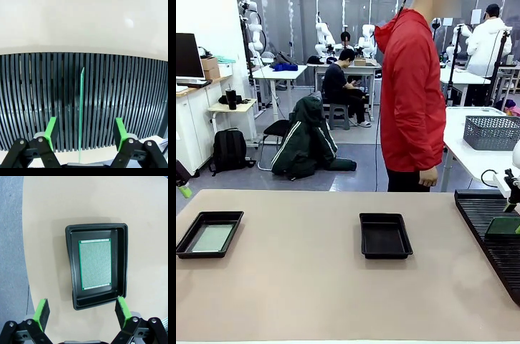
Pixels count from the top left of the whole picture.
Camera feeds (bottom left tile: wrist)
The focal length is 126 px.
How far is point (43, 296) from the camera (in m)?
0.281
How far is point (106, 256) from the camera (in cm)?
29.9
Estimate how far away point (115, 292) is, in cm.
32.2
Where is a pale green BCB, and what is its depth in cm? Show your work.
Pixel: (95, 264)
Edge pixels: (94, 239), (97, 287)
Size in pixels = sqrt((97 - 94)^2 + (287 - 239)^2) = 48 px
Actual size ≈ 11.9 cm
Distance = focal length * actual size / size in pixels = 126 * 11.9 / 48 = 31.2 cm
